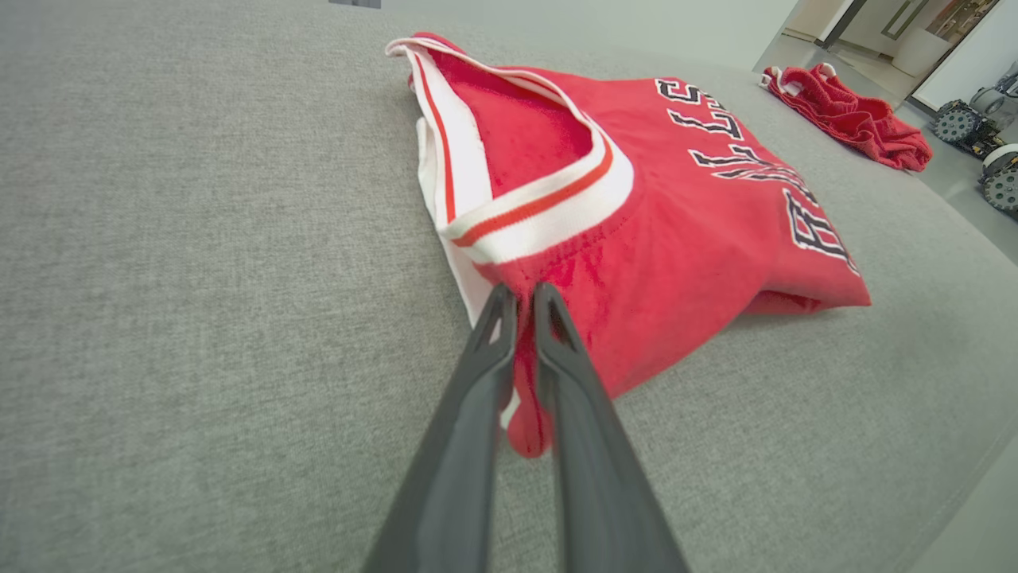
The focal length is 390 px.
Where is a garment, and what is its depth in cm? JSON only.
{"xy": [856, 120], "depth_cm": 39.1}
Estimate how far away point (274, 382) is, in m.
0.11
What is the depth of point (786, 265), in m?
0.15
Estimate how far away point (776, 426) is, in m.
0.16
